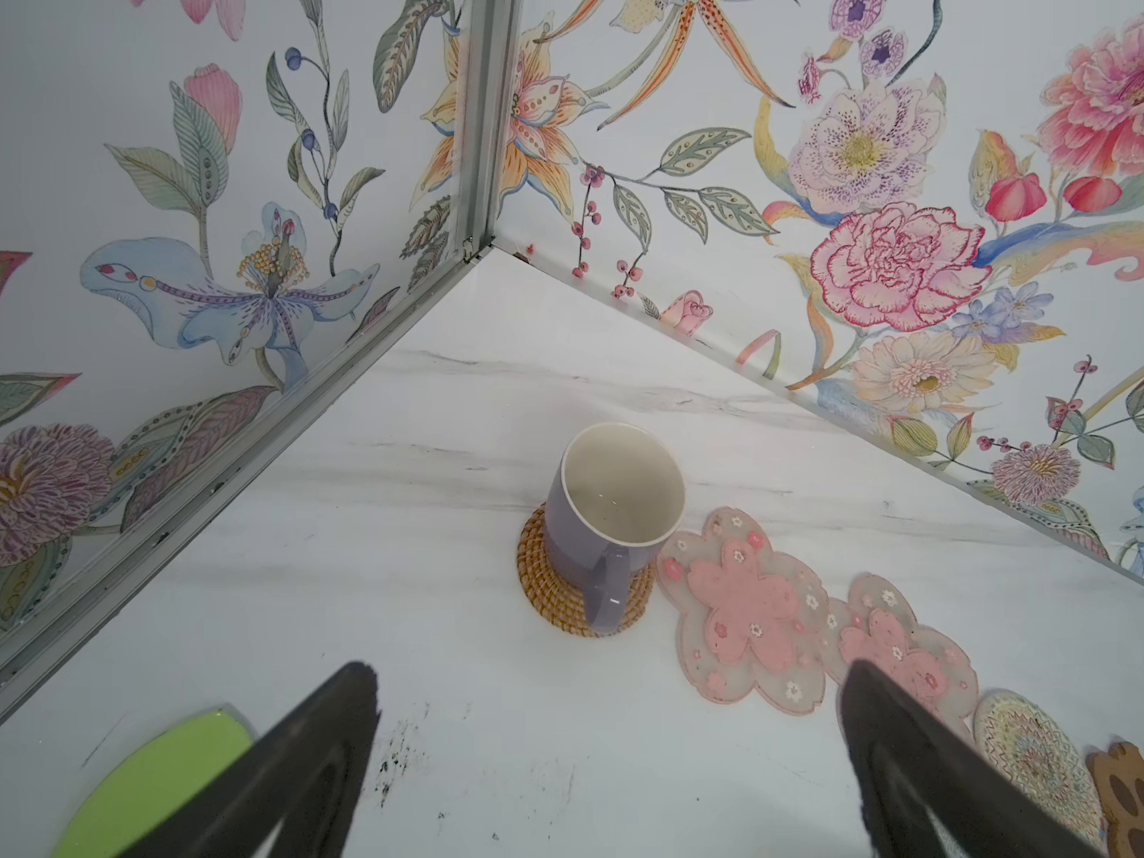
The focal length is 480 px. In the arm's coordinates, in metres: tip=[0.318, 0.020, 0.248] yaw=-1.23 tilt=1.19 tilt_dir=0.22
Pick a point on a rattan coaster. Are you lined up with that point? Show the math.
Rattan coaster: at (545, 593)
Where the gripper would land if it went straight down: (480, 806)
Gap right in the image ≈ 0.026 m
Gap up in the image ≈ 0.113 m
Image right, in the arm's axes = (cos(yaw), sin(yaw)) = (cos(-1.23), sin(-1.23)) = (0.334, -0.942)
Image up, in the arm's axes = (-sin(yaw), cos(yaw)) = (0.942, 0.334)
Move = gap right × image right + gap up × image up = 0.026 × (0.334, -0.942) + 0.113 × (0.942, 0.334) = (0.115, 0.013) m
New position = tip + move = (0.318, 0.020) + (0.115, 0.013) = (0.433, 0.033) m
Length of the move = √(0.115² + 0.013²) = 0.116 m
Lined up (within 0.02 m)? 0.116 ≥ 0.02, so no
